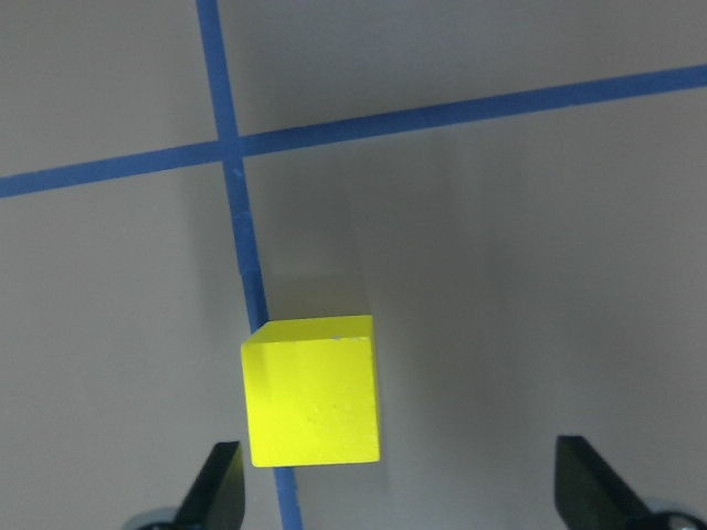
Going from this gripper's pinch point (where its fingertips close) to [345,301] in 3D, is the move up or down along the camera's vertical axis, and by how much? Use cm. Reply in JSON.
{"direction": "up", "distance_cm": 4.1}

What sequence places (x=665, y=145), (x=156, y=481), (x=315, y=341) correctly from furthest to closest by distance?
(x=156, y=481), (x=665, y=145), (x=315, y=341)

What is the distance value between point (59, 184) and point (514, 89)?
21.9 cm

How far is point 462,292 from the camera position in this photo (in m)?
0.241

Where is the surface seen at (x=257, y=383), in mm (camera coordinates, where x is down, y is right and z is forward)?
(44, -37, 194)

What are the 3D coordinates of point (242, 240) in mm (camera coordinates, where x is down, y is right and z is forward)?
(-13, -54, 245)

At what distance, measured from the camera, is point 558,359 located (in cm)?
24.1

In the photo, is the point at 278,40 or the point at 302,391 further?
the point at 278,40

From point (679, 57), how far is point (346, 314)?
0.625 ft

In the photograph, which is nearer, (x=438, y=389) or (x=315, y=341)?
(x=315, y=341)

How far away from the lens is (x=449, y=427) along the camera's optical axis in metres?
0.247

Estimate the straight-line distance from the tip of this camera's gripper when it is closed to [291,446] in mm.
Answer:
51

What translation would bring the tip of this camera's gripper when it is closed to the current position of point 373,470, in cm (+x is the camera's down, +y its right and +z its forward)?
(4.2, -0.4, 9.0)

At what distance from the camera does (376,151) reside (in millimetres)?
239

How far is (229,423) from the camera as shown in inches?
9.91

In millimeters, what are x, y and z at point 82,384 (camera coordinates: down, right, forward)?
(58, -136, 254)

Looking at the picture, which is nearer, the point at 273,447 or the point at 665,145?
the point at 273,447

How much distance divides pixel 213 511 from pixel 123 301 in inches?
6.29

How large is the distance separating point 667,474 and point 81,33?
1.138 ft

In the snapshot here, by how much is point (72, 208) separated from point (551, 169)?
227 mm

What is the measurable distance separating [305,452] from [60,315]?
146 millimetres

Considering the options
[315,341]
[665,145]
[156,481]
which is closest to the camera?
[315,341]

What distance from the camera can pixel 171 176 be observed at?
0.798 ft

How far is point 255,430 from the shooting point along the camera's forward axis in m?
0.194

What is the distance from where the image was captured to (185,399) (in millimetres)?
251

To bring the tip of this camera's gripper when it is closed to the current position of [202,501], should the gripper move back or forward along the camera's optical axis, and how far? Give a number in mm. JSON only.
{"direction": "back", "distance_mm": 46}

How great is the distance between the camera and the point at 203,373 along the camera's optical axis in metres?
0.250
